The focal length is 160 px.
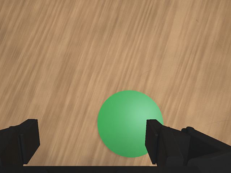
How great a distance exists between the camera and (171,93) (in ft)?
0.714

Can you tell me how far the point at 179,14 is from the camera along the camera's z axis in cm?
23.3

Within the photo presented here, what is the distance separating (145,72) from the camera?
0.751 feet

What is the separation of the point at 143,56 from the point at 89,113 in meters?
0.112

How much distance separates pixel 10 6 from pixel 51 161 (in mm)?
290

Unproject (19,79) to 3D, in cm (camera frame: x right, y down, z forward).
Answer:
(-16.4, -1.2, 27.0)

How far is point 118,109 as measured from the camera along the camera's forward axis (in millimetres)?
224

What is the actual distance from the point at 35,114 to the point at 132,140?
15.6cm

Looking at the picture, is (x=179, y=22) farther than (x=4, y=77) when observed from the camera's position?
No

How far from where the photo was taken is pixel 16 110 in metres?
0.261

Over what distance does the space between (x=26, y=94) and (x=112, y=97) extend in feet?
0.477

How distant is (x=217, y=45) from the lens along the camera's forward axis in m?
0.217

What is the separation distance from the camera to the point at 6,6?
303mm

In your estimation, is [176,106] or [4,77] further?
[4,77]

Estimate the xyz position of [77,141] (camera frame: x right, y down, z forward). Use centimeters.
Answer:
(-5.4, 8.0, 23.2)

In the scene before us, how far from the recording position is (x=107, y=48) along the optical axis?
0.246 meters
